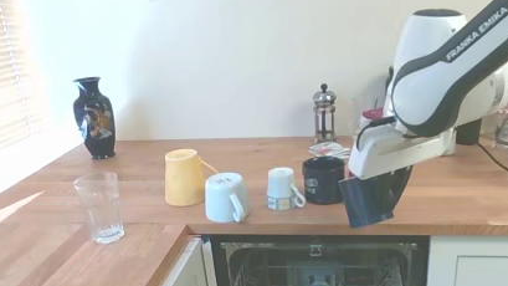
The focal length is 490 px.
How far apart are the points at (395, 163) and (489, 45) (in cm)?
29.6
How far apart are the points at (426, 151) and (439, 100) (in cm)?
25.3
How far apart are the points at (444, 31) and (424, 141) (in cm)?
20.1
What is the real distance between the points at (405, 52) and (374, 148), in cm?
14.6
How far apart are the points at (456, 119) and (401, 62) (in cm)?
14.8
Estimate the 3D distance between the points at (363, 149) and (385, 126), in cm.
5.2
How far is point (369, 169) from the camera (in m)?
0.786
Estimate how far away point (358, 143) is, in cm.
76.3
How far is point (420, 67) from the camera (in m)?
0.608
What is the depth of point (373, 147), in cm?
76.2
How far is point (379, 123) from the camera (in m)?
0.761
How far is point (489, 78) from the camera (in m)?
0.634
